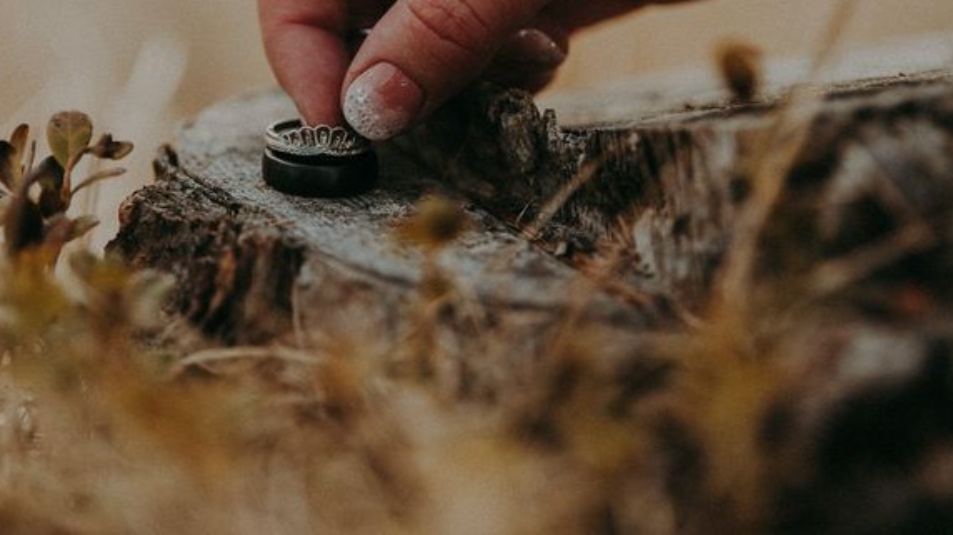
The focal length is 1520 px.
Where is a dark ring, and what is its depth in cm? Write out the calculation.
Pixel: (320, 174)
Edge pixels: (262, 172), (375, 175)
Span in the image = √((375 - 262)² + (175 - 172)²) = 113 px
Physical span ≈ 2.2 cm
Distance = focal length · physical span / span in the image = 1520 · 2.2 / 113 = 29.6 cm
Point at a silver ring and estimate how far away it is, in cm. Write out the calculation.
Pixel: (314, 140)
Edge pixels: (265, 135), (370, 145)
Span in the image = √((370 - 265)² + (145 - 135)²) = 105 px
Physical span ≈ 2.1 cm
Distance = focal length · physical span / span in the image = 1520 · 2.1 / 105 = 30.4 cm
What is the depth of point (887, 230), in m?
0.222
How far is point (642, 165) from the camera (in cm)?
25.2
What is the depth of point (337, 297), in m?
0.248
